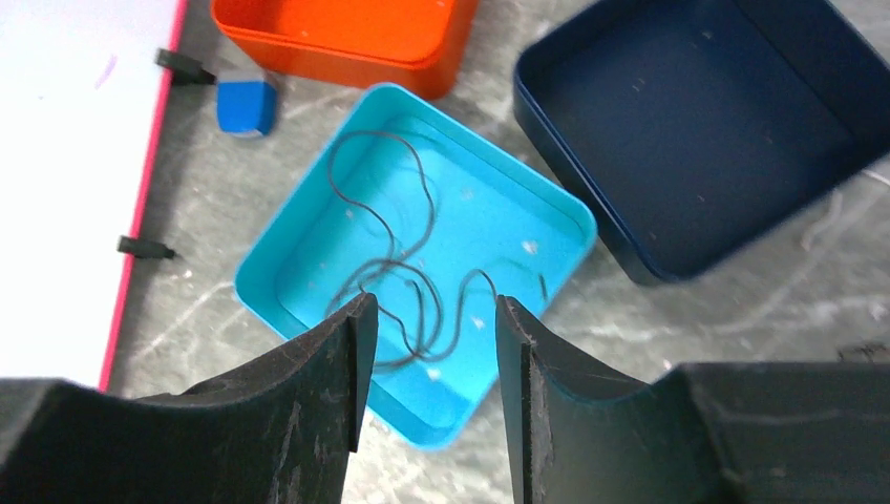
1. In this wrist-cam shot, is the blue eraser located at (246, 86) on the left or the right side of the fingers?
Pretty sure it's left.
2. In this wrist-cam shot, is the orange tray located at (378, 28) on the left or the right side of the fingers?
Pretty sure it's left.
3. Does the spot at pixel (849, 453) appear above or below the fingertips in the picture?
In the picture, the spot at pixel (849, 453) is below the fingertips.
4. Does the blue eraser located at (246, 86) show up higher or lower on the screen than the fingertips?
In the frame, the blue eraser located at (246, 86) appears higher than the fingertips.
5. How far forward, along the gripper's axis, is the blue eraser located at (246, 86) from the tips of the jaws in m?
0.254m from the fingertips.
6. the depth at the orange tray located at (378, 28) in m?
It's roughly 0.379m from the lens.
